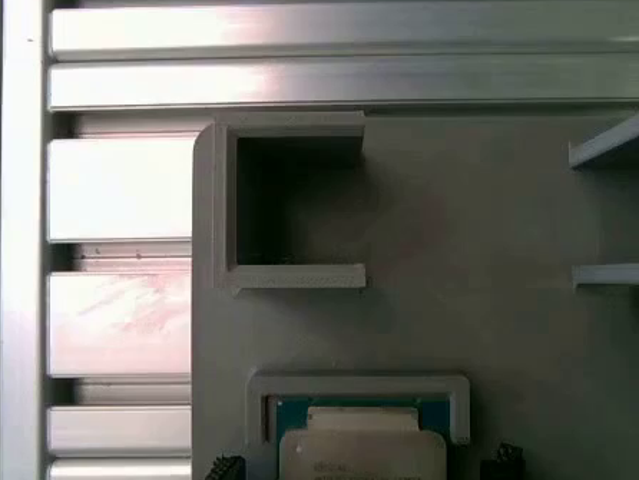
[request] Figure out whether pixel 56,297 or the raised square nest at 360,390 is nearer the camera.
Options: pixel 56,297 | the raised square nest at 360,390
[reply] the raised square nest at 360,390
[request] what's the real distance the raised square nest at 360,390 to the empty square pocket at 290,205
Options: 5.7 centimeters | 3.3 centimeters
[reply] 5.7 centimeters
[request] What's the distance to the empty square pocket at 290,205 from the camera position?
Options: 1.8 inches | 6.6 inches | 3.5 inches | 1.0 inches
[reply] 6.6 inches
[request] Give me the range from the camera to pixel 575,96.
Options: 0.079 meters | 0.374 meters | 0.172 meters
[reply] 0.172 meters
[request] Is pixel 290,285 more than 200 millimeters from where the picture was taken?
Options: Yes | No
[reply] No
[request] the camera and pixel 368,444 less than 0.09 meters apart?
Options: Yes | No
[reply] No
